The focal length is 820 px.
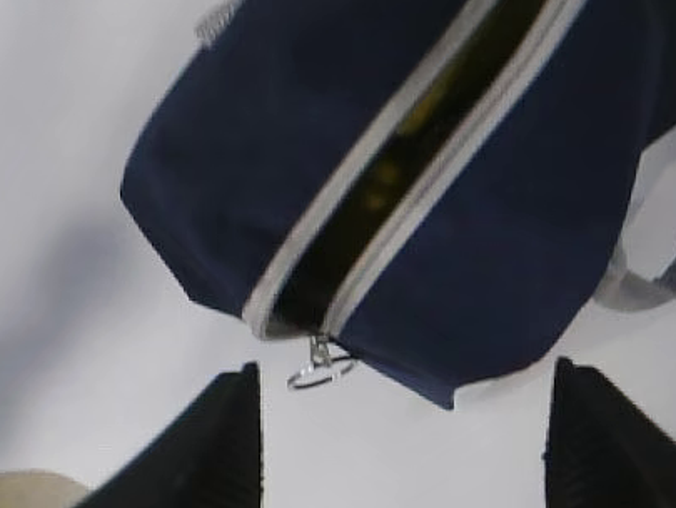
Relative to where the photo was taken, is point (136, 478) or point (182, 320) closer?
point (136, 478)

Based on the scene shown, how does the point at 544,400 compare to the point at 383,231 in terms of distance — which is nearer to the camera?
the point at 383,231

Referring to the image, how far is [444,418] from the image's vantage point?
421 mm

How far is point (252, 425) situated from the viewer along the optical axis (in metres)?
0.114

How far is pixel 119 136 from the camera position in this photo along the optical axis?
0.465 m

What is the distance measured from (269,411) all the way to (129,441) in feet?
0.241

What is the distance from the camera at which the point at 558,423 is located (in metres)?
0.109

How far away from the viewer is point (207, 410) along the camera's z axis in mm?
104

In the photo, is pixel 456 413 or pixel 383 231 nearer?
pixel 383 231

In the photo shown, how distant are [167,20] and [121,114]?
0.059m

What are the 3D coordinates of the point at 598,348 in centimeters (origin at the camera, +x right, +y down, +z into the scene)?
(13.4, 4.9, 41.4)

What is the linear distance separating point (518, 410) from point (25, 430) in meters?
0.258

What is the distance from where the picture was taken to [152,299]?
0.448 m

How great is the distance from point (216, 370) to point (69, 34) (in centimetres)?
20.9

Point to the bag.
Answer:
[538,147]

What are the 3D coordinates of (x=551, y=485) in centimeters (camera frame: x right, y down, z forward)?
(3.0, 3.3, 11.5)

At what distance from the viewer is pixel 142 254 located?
45.2 centimetres

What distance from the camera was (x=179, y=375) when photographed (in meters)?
0.440
